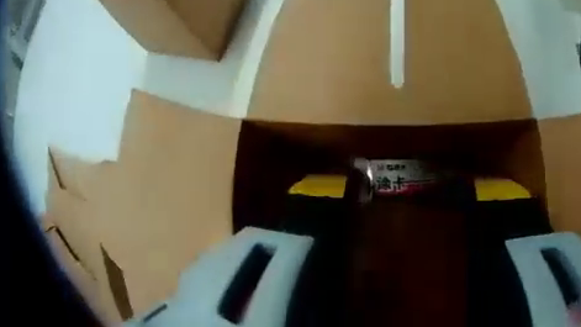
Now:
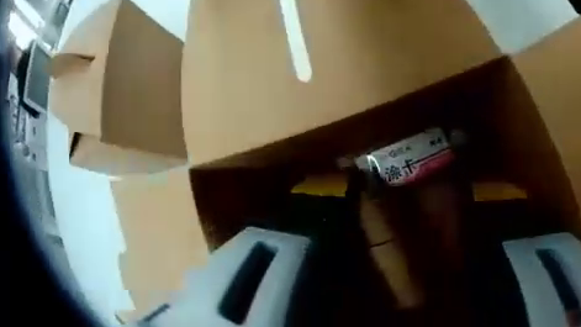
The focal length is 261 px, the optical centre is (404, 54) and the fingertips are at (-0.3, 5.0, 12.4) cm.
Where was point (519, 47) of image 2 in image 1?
[544, 116]
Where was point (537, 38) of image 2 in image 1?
[557, 114]
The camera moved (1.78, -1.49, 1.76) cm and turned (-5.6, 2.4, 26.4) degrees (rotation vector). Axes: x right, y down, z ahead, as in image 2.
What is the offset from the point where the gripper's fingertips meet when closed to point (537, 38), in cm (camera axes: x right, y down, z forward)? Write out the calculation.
In image 1: (557, 114)
Lens distortion: large, but it has little effect on this depth
Corrected for the turn = (557, 114) rotated by (5.6, -2.4, -26.4) degrees = (547, 18)
Parallax in y = 18 - 38 = -20 px
Pixels from centre = 18 - 54 = -36 px
Depth = (focal length * move down - pixels from centre * move ahead) / parallax = (261 * (-1.49) - (-36) * 1.76) / (-20) = (-388.89 - (-63.36)) / (-20) = -325.53 / (-20) = 16.3 cm
Right of the camera: about 9.2 cm
Down from the camera: about -1.1 cm
Offset = (right, down, depth) - fingertips = (9.2, -1.1, 16.3) - (-0.3, 5.0, 12.4) = (9.5, -6.1, 3.9) cm
Would the fingertips close on that exact spot? no
